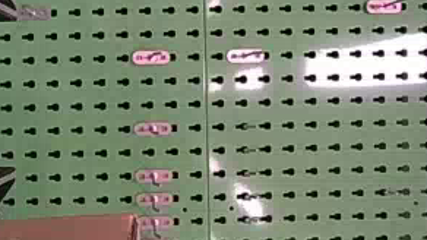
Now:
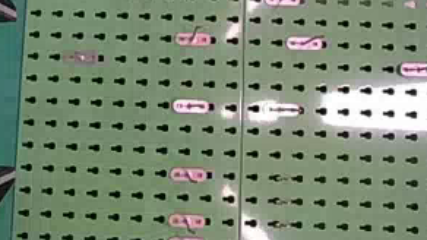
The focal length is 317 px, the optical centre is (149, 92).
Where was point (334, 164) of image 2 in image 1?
[301, 109]
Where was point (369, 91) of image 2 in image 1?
[335, 32]
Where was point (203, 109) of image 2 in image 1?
[165, 59]
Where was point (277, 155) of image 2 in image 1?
[243, 103]
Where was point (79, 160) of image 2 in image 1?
[38, 121]
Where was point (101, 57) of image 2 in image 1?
[54, 12]
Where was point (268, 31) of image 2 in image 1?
out of view
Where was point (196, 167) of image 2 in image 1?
[161, 121]
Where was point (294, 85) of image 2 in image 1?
[258, 29]
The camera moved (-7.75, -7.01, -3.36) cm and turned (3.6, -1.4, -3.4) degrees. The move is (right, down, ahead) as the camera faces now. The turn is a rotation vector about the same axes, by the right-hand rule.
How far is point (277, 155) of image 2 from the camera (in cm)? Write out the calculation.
Same point in image 1: (243, 103)
Lens distortion: small
Without the rotation = (243, 103) rotated by (-3.6, 1.4, 3.4) degrees = (251, 129)
Shift in x = 251 − 277 = -26 px
Pixels from centre = 251 − 149 = 102 px
Depth = (focal length × move right − pixels from centre × move ahead) / shift = (317 × (-7.75) − 102 × (-3.36)) / (-26) = (-2456.75 − (-342.72)) / (-26) = -2114.03 / (-26) = 81.3 cm
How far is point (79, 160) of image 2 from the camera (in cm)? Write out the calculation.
Same point in image 1: (38, 121)
Lens distortion: small
Without the rotation = (38, 121) rotated by (-3.6, 1.4, 3.4) degrees = (44, 134)
Shift in x = 44 − 79 = -35 px
Pixels from centre = 44 − 149 = -105 px
Depth = (focal length × move right − pixels from centre × move ahead) / shift = (317 × (-7.75) − (-105) × (-3.36)) / (-35) = (-2456.75 − 352.8) / (-35) = -2809.55 / (-35) = 80.3 cm
